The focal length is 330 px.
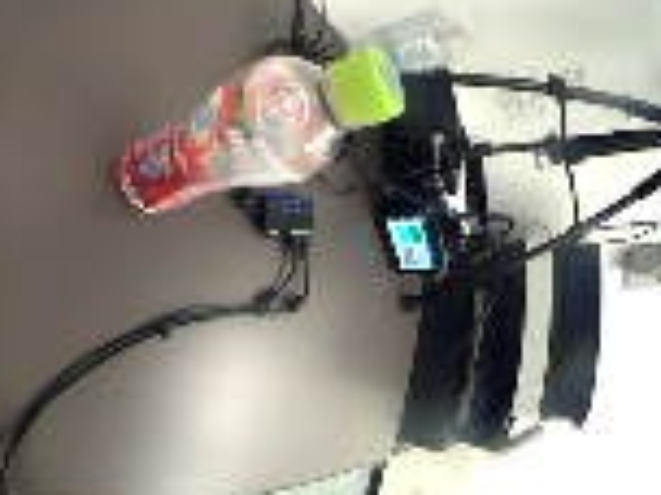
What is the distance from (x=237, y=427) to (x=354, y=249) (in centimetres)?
32.2

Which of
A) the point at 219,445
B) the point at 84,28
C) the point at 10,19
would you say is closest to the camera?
the point at 10,19

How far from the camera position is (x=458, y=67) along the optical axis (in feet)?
2.03

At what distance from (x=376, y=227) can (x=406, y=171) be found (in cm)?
12.2

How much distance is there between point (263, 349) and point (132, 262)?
0.18 metres

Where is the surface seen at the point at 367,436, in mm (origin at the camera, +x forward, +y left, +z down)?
(575, -88, 342)

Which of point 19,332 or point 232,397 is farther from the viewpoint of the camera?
point 232,397

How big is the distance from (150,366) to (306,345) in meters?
0.22

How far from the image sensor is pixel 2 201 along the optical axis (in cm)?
14.3

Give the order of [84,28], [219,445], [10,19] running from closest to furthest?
[10,19] → [84,28] → [219,445]

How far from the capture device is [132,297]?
22.8 centimetres

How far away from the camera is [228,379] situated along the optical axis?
1.024 feet

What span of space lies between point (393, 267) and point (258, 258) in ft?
1.15

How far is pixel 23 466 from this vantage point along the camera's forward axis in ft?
0.44

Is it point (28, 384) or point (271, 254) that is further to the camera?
point (271, 254)

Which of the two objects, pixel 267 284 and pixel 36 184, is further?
pixel 267 284

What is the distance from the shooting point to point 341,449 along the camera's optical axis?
49.5 cm

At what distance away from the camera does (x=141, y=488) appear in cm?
21.7

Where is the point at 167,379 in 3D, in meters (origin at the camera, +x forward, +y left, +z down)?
(0.252, 0.136, 0.121)

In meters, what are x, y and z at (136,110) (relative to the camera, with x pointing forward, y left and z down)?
(0.241, 0.163, -0.126)

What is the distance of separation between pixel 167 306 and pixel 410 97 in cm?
56.4

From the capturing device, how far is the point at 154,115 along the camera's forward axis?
0.26 meters

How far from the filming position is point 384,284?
2.066 feet
